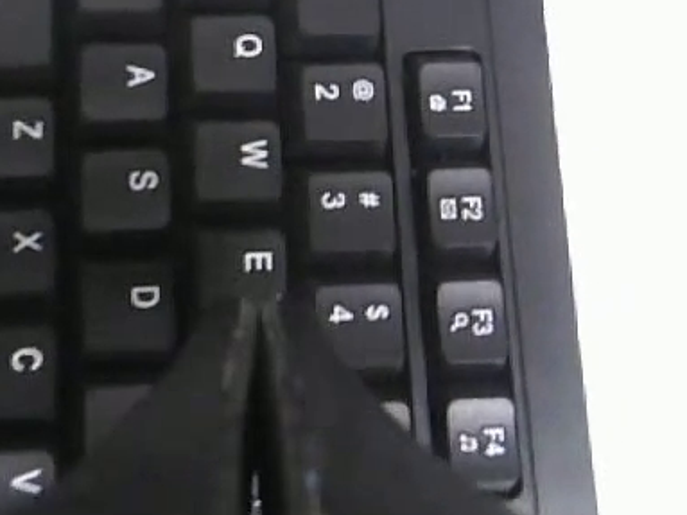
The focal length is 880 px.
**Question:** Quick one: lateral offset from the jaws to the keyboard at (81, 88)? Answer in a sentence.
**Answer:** The lateral shift required before the jaws line up with the keyboard is 29 mm to the left.

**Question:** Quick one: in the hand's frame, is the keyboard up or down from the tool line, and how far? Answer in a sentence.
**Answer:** To line the gripper up with the keyboard in its own frame, it must move 33 mm up.

